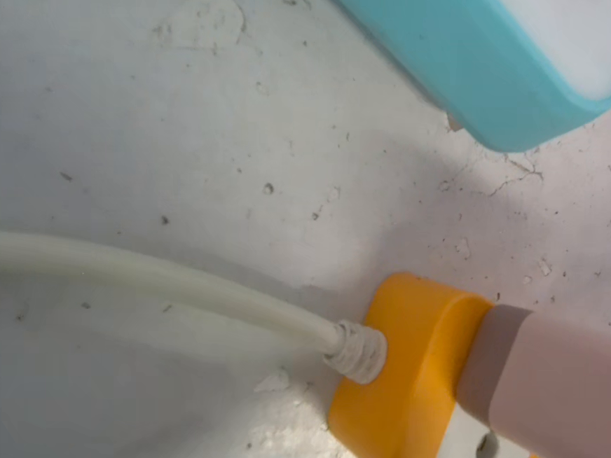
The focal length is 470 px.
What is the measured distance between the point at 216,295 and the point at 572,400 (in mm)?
78

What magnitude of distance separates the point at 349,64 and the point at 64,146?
6.5 cm

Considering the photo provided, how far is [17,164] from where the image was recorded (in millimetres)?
105

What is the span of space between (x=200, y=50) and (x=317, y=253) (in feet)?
0.165

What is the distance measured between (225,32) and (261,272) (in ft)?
0.168

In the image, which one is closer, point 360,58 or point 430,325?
point 430,325

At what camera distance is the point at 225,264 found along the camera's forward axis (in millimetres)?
119

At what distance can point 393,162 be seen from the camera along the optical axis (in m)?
0.133

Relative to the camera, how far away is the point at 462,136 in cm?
14.1

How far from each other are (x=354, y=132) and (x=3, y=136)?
0.072m

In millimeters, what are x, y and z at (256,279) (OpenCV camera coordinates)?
(-11, 12, 122)

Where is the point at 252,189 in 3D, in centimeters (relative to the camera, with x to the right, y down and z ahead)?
(-1.1, -0.8, 12.1)

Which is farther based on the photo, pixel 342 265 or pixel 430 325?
pixel 342 265

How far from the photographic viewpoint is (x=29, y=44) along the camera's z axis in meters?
0.105

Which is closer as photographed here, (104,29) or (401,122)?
(104,29)

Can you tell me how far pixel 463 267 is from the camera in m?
0.144

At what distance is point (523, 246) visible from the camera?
153 millimetres

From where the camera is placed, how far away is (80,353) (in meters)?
0.110

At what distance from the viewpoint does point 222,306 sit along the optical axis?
0.113 metres

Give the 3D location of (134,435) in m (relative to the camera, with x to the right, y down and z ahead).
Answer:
(-0.037, 0.043, 0.114)

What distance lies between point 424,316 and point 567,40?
0.064 m
